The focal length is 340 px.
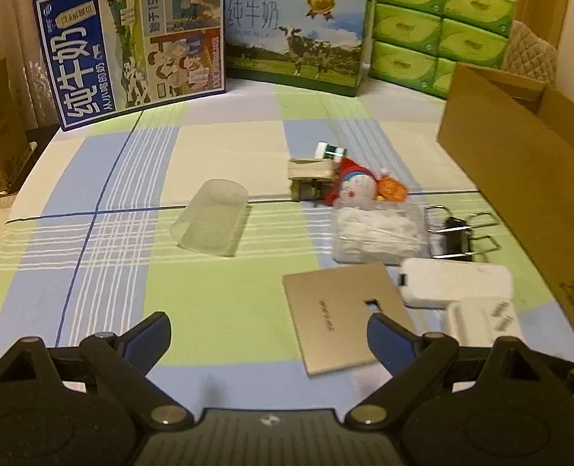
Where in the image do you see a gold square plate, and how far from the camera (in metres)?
(340,317), 0.247 metres

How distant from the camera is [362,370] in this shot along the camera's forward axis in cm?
22.5

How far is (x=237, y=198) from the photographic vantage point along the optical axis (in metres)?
0.349

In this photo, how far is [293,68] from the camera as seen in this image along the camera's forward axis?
0.549 metres

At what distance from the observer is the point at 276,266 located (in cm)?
29.2

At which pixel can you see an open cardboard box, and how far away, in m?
[553, 200], 0.264 m

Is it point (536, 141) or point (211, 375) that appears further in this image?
point (536, 141)

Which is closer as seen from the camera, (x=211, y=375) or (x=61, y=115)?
(x=211, y=375)

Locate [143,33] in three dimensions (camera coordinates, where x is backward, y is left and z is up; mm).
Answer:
(-405, 205, 292)

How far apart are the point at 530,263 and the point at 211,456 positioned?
15.04 inches

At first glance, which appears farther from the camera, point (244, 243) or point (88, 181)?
point (88, 181)

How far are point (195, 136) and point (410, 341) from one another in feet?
1.335

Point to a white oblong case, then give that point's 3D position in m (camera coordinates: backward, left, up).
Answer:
(457, 280), at (-0.260, -0.143, -0.040)

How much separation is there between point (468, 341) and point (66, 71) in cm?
57.2

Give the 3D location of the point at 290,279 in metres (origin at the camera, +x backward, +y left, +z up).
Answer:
(-0.272, -0.003, -0.037)

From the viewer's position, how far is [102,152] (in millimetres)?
405

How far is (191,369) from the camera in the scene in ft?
0.717

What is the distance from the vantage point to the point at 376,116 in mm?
511

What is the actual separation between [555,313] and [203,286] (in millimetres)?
342

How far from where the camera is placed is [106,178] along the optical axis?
0.366 metres

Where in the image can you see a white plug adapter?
[484, 324]
